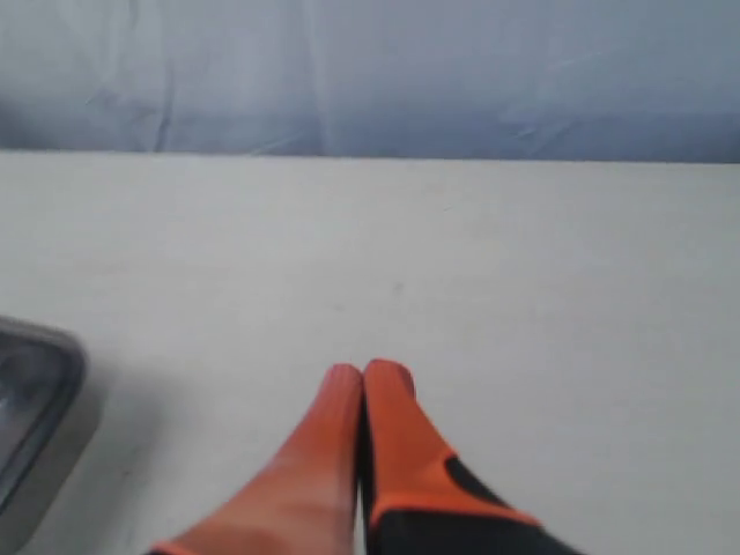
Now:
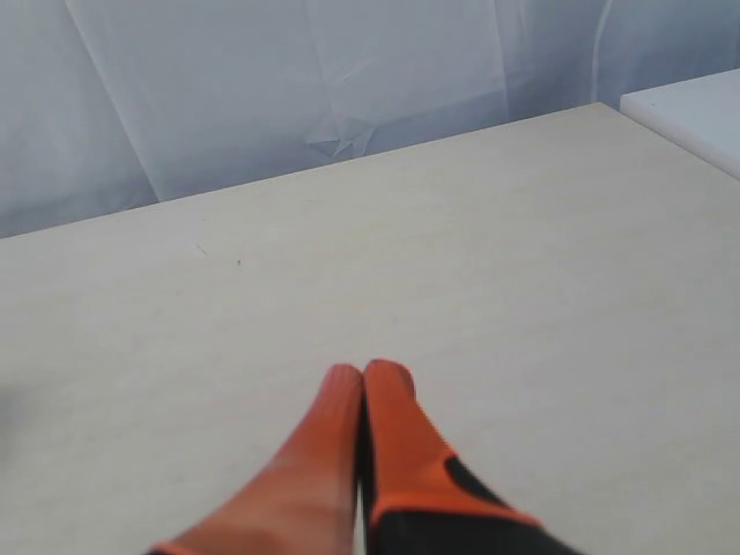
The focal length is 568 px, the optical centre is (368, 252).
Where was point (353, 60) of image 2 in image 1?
[578, 50]
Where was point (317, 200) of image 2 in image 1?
[493, 219]
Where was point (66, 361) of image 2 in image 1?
[240, 356]
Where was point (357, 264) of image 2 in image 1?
[526, 336]
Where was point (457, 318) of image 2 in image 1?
[622, 461]
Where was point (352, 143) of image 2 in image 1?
[540, 130]
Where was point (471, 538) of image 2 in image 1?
on the gripper
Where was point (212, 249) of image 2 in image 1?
[379, 253]
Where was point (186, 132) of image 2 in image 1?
[370, 84]
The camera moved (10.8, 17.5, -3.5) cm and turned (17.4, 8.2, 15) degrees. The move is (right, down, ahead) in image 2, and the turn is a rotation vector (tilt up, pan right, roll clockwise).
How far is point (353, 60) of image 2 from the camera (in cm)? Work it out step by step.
Same point in image 1: (578, 50)
Lens distortion: small
Corrected for the turn = (578, 50) rotated by (-17.4, -8.2, -15) degrees = (448, 201)
Disparity in y = 201 - 60 = 141 px
Pixels from centre = 201 - 252 = -51 px
Depth = (focal length * move down - pixels from centre * move ahead) / disparity = (568 * 17.5 - (-51) * (-3.5)) / 141 = (9940 - 178.5) / 141 = 9761.5 / 141 = 69.2 cm
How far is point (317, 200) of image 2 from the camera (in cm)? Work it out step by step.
Same point in image 1: (493, 219)
Lens distortion: small
Corrected for the turn = (493, 219) rotated by (-17.4, -8.2, -15) degrees = (422, 370)
Disparity in y = 370 - 200 = 170 px
Pixels from centre = 370 - 252 = 118 px
Depth = (focal length * move down - pixels from centre * move ahead) / disparity = (568 * 17.5 - 118 * (-3.5)) / 170 = (9940 - (-413)) / 170 = 10353 / 170 = 60.9 cm
